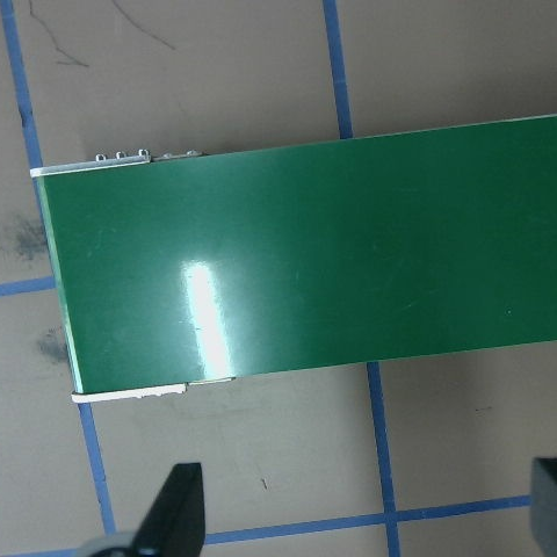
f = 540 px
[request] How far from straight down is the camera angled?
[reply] 10 deg
